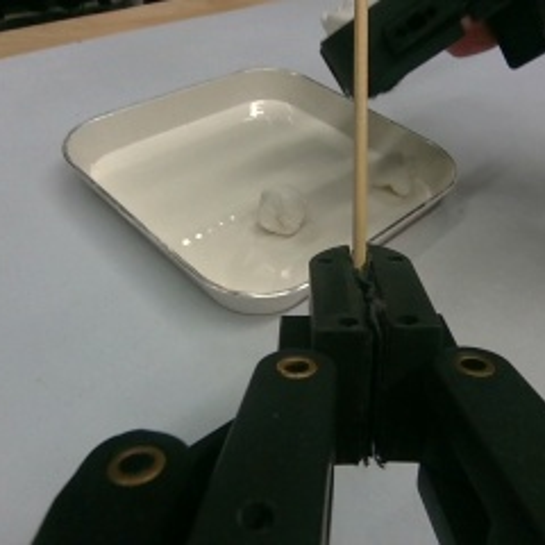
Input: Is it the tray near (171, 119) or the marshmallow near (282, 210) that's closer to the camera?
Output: the marshmallow
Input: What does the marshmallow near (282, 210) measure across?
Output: 0.022 meters
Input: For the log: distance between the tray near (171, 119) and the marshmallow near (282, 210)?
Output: 0.096 meters
